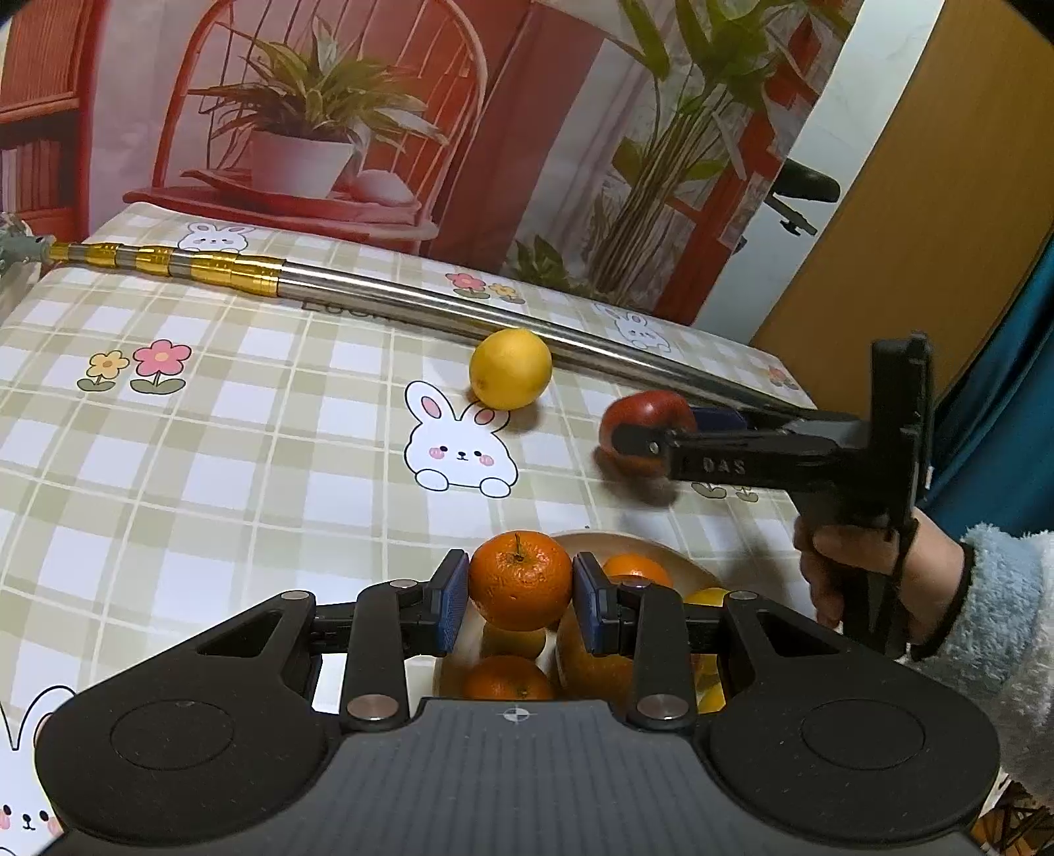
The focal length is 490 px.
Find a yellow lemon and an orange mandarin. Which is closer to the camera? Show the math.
Yellow lemon: pixel (511, 369), depth: about 31.4 cm
Orange mandarin: pixel (520, 567), depth: about 14.0 cm
Depths: 14.0 < 31.4
Closer to the camera: orange mandarin
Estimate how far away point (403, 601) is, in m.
0.11
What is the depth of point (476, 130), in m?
0.55
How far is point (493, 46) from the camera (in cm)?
46.4
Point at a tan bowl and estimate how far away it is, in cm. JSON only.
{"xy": [632, 542], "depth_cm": 26.3}
